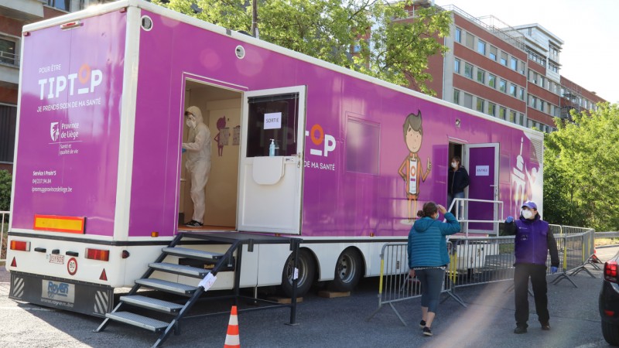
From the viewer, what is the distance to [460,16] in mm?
48031

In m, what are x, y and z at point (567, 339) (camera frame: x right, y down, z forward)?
(3.01, 1.94, 7.32)

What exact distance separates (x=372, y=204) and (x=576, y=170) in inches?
1315

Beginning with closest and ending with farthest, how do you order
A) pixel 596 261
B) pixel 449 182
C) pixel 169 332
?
pixel 169 332 < pixel 449 182 < pixel 596 261

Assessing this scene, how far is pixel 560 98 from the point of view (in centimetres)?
7206

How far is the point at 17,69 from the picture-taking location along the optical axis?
2078cm

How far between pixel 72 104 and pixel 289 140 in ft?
8.72

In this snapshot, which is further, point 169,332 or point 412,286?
point 412,286

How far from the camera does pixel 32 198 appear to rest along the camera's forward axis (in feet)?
25.6

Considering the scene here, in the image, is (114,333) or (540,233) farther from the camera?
(540,233)

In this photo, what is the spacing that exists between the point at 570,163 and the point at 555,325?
34.4 metres

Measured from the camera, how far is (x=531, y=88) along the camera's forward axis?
62781 mm

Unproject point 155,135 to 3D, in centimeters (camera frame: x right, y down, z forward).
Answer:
(-175, -43, 710)

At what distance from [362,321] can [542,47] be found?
6877 cm

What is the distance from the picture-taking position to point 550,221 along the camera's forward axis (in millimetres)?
34312

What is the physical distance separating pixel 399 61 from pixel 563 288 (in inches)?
470

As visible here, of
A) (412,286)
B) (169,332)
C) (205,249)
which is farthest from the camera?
(412,286)

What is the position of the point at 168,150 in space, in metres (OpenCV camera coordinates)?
(-1.63, -0.27, 7.23)

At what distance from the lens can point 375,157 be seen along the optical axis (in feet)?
33.2

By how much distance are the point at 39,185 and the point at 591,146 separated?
38708 millimetres

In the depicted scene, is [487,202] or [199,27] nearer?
[199,27]

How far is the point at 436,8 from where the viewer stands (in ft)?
76.1

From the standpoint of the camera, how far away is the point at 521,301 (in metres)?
7.64
